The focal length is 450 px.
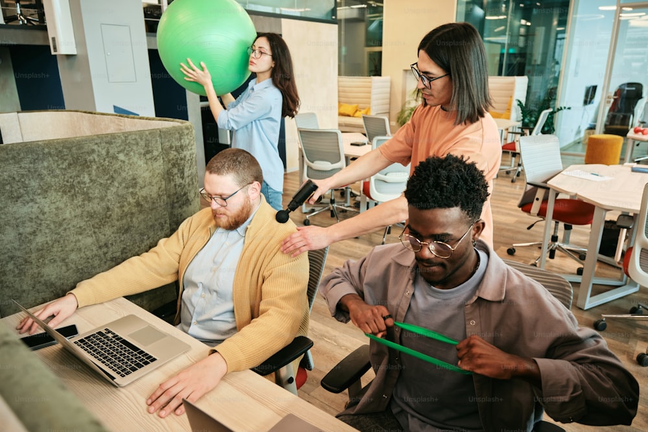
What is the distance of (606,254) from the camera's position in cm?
388

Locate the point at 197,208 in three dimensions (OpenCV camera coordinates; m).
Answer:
(-0.57, -0.04, 2.01)

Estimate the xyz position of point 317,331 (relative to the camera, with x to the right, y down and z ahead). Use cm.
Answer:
(-4, 74, 286)

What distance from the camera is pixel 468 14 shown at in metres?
8.82

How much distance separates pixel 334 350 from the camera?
2654mm

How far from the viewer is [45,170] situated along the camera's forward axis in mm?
1456

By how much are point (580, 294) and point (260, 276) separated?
260 cm

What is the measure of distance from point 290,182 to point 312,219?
1.53m

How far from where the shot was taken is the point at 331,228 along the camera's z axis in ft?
5.11

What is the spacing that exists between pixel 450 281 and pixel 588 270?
2389 mm

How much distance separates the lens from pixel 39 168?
1.44m

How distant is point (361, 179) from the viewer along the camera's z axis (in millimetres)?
2027

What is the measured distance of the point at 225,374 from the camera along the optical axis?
48.0 inches

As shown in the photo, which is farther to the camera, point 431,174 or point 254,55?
point 254,55

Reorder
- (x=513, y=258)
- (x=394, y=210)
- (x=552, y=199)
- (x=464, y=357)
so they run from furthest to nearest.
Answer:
1. (x=513, y=258)
2. (x=552, y=199)
3. (x=394, y=210)
4. (x=464, y=357)

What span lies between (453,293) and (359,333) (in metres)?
1.71

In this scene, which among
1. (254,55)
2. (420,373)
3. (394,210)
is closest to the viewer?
(420,373)

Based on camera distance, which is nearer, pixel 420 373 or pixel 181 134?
pixel 420 373

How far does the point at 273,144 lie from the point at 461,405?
2033 mm

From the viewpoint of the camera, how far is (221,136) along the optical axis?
6.11 m

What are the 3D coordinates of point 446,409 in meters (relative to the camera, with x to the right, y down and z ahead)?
(0.34, 0.54, 1.24)

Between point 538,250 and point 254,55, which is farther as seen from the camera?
point 538,250

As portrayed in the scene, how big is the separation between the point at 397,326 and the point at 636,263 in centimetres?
214
